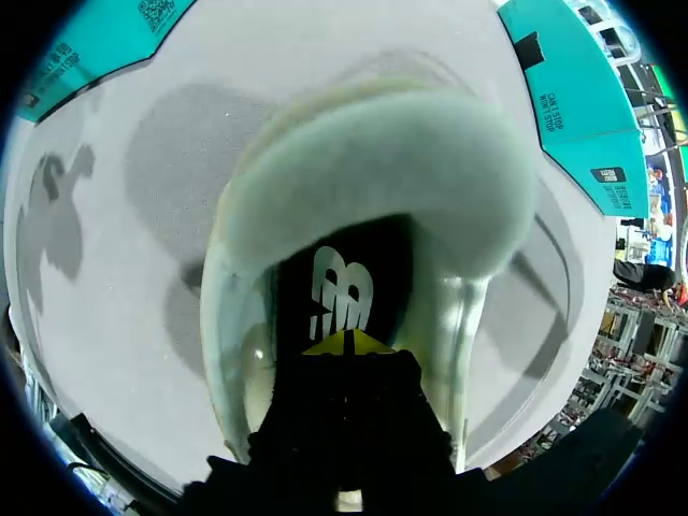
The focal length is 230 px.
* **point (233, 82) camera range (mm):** 108
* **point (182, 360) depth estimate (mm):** 117
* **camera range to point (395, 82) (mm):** 131
